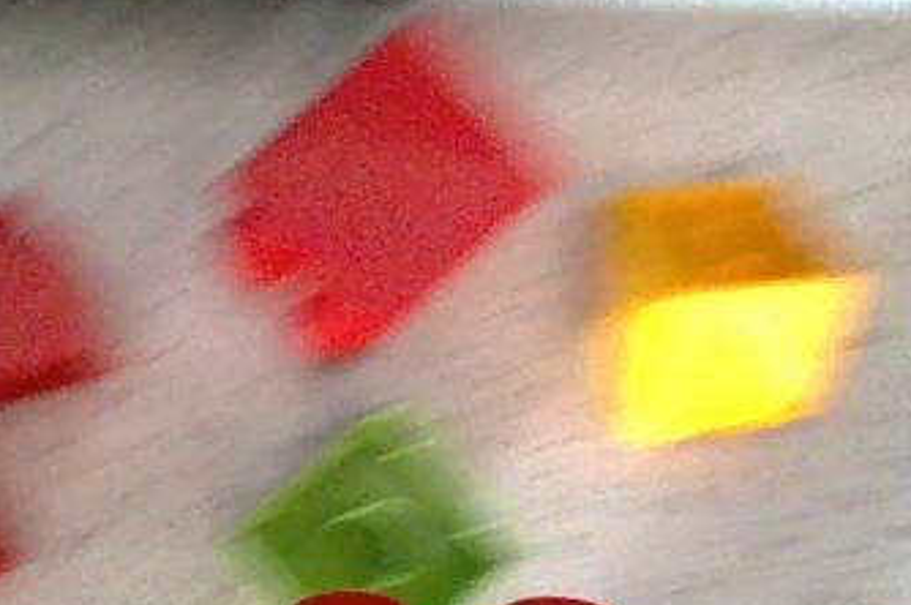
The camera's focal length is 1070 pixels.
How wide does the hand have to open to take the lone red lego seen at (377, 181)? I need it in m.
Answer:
The lone red lego seen at (377, 181): about 0.04 m.
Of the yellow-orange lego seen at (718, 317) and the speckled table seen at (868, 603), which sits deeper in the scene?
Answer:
The speckled table is the more distant one.
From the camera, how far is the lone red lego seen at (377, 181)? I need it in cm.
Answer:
Close to 15 cm.
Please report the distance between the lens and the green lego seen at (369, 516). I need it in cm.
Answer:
Maybe 16 cm.
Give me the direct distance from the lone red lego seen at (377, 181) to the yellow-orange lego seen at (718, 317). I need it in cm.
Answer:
Somewhere around 6 cm.
